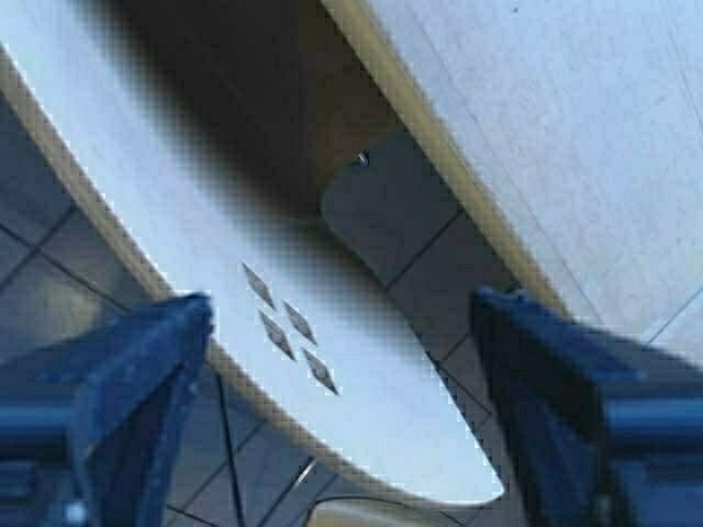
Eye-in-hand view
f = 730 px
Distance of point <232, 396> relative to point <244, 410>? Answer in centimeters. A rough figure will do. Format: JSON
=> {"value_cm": 4}
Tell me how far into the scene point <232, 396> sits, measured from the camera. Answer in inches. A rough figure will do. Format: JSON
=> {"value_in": 54}
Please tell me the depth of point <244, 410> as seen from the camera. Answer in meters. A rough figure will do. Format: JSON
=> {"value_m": 1.39}
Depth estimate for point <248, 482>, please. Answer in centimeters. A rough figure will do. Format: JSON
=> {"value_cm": 150}
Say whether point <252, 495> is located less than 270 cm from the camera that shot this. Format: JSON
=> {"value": true}
